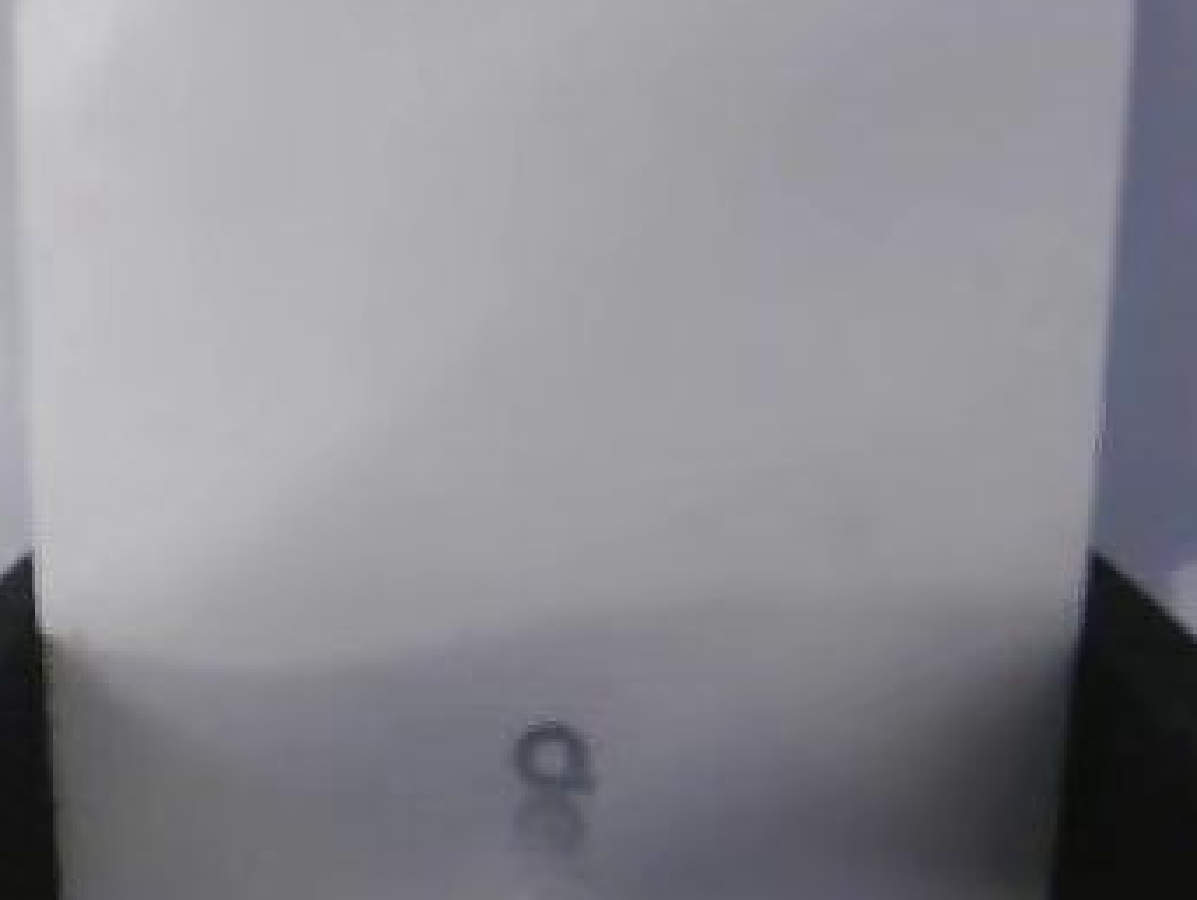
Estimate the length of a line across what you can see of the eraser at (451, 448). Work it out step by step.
Actual size ~ 6.1 cm
Edge pixels: (33, 448), (1097, 448)
Apparent size = 1097 - 33 = 1064 px
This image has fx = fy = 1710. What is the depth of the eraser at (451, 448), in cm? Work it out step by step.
Depth = focal length * actual size / apparent size = 1710 * 6.1 / 1064 = 9.8 cm
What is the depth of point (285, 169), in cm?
9.5
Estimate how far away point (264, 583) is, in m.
0.099
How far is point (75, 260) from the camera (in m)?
0.096
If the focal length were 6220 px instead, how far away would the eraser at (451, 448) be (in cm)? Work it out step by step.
Depth = focal length * actual size / apparent size = 6220 * 6.1 / 1064 = 35.7 cm
